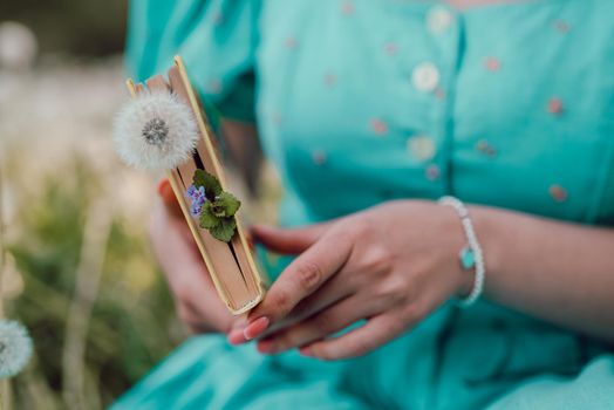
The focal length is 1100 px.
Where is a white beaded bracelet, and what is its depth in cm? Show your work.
Location: (469, 251)
Opposite edges: (456, 198), (478, 298)
Apparent size = sqrt((478 - 456)**2 + (298 - 198)**2) = 102 px
Physical size ~ 6.2 cm
Distance = focal length * physical size / apparent size = 1100 * 6.2 / 102 = 66.9 cm
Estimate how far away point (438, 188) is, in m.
0.747
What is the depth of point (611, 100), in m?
0.700
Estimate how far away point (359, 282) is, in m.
0.627
